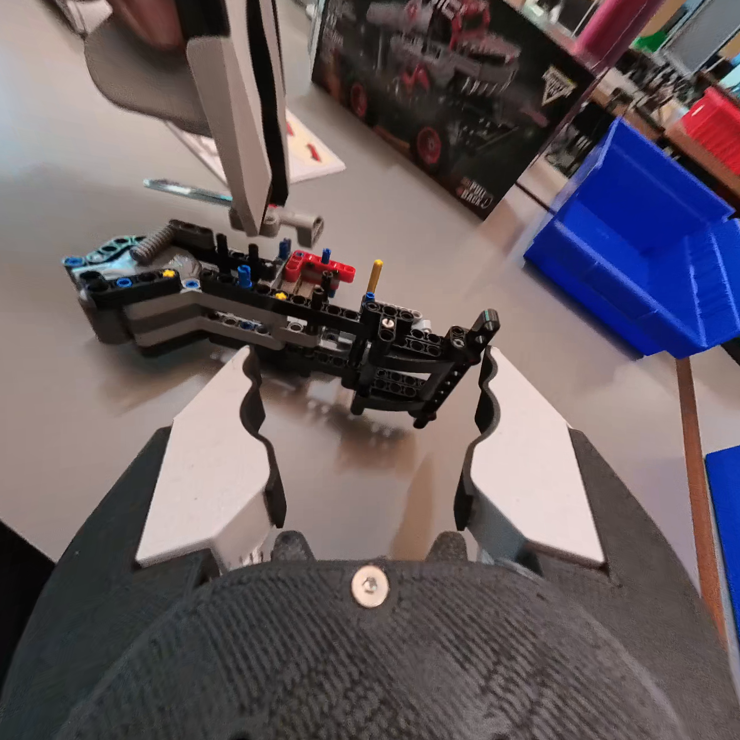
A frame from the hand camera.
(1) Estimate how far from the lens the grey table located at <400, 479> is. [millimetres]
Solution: 184 mm
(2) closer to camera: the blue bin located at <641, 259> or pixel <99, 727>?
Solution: Pixel <99, 727>
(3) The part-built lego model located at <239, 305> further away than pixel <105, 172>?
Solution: No
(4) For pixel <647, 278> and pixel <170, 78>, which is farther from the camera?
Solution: Pixel <647, 278>
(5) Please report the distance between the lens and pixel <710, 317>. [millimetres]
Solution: 332 mm
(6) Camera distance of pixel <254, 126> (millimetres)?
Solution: 122 mm
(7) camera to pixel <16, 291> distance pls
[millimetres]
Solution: 154 mm
